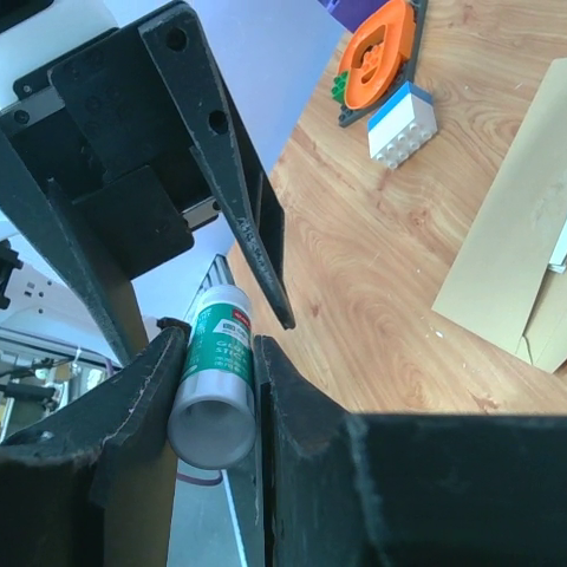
Operator: How broad is the white-and-blue brick @ (x=402, y=124)? Tell me briefly.
Robot: That'd be about 86 millimetres.
Operator: If I drew a straight line from the green-and-white glue stick @ (x=216, y=372) to the white-and-blue brick @ (x=402, y=124), how long would it be? Tell me briefly.
Robot: 457 millimetres or so.
